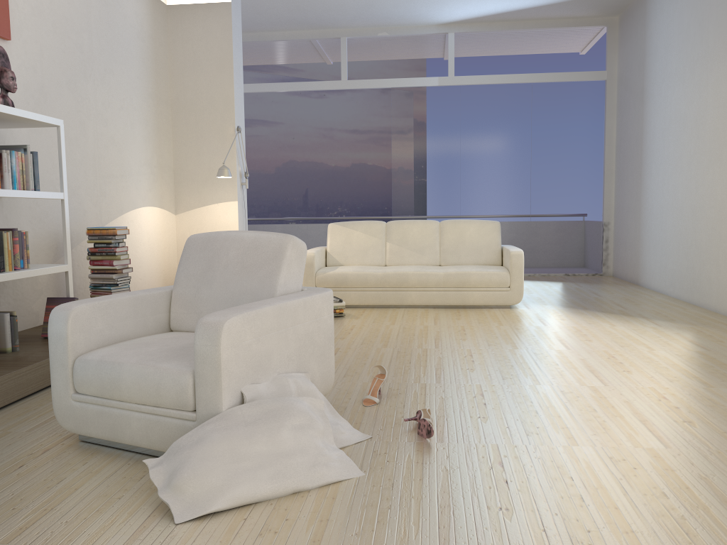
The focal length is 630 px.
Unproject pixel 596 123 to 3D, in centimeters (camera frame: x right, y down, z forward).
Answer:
(327, -209, 884)

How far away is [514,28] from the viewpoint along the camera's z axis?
28.9 feet

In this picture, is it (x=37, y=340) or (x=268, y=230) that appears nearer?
(x=37, y=340)

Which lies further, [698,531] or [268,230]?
[268,230]

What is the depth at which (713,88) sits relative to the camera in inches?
226

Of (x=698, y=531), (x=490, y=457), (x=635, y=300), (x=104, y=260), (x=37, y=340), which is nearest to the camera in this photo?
(x=698, y=531)

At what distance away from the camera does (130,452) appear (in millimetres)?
2504

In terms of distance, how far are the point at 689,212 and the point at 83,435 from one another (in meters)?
5.88

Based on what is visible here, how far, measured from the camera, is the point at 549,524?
6.17ft

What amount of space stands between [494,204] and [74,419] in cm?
737

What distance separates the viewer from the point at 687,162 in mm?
6317

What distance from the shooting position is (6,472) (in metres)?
2.32

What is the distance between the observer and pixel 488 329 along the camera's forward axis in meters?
5.02

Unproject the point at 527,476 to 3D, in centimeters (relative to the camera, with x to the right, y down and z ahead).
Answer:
(58, 72, 223)

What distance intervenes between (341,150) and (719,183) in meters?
10.2

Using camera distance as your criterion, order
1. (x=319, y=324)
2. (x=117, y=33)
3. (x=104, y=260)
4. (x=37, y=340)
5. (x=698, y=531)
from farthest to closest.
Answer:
(x=117, y=33), (x=104, y=260), (x=37, y=340), (x=319, y=324), (x=698, y=531)

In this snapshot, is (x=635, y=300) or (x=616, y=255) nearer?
(x=635, y=300)

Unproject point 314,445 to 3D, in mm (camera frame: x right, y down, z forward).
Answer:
(-174, 617, 2246)

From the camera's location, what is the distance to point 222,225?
688 centimetres

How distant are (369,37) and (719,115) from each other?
517 centimetres

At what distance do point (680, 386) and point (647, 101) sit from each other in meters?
5.20

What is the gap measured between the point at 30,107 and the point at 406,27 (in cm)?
589

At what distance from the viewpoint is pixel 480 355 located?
4102 millimetres
